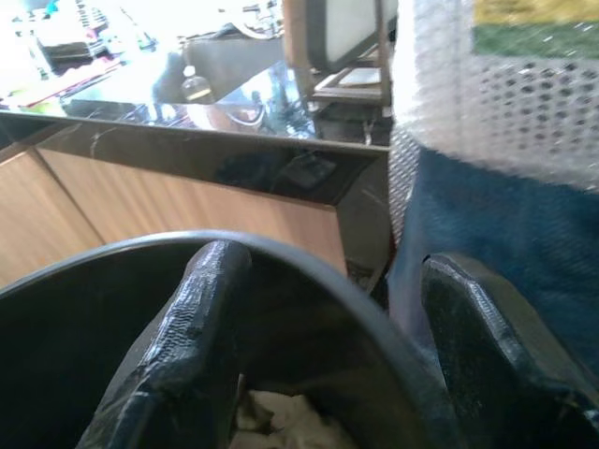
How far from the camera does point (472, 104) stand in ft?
0.641

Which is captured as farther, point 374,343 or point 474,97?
point 474,97

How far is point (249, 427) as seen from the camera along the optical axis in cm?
26.1

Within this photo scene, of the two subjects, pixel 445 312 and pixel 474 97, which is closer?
pixel 445 312

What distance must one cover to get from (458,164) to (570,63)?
3.46 inches

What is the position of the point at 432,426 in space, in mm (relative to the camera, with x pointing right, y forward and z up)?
(34, 99, -52)

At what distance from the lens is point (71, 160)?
92.2cm

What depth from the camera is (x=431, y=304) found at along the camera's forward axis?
0.323ft

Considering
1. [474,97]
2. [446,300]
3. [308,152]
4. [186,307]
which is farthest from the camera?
[308,152]

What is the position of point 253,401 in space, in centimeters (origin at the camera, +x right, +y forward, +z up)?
(-3.5, 27.6, -12.7)

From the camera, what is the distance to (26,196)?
1.063m

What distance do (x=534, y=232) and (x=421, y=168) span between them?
0.285 feet

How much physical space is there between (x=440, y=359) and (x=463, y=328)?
2.0 centimetres

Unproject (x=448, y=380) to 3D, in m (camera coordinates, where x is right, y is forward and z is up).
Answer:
(0.034, 0.088, -0.036)

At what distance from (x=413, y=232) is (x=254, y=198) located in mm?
308

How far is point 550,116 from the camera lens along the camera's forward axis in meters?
0.175

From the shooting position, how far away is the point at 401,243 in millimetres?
385

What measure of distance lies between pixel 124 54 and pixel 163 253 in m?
1.158

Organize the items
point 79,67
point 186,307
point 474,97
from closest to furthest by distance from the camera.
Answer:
point 186,307 < point 474,97 < point 79,67

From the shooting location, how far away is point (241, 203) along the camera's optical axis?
618mm

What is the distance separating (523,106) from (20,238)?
4.211 ft

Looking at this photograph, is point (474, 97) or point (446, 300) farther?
point (474, 97)

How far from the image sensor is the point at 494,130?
19.8 centimetres
